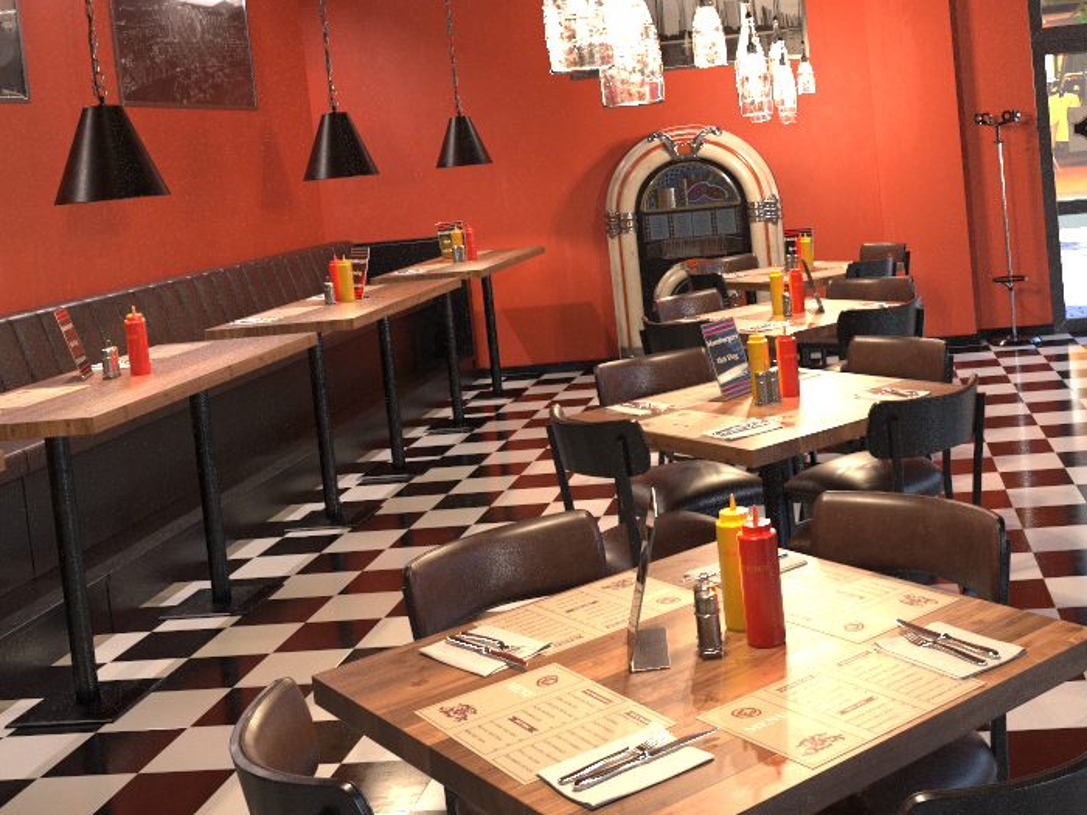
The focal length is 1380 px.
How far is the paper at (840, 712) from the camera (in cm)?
208.3
